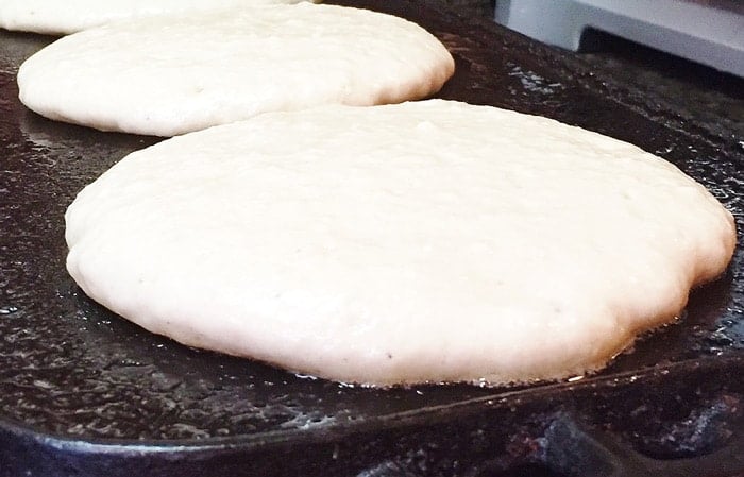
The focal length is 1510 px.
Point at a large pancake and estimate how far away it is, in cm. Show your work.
Location: (401, 243)
Opposite edges: (71, 238), (730, 249)
Span in the image = √((730 - 71)² + (249 - 238)²) = 659 px
Actual span ≈ 13.5 cm
Depth = focal length × actual span / span in the image = 1510 × 13.5 / 659 = 30.9 cm
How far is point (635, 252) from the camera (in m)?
0.308
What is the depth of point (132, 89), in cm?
40.3
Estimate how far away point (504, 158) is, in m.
0.346
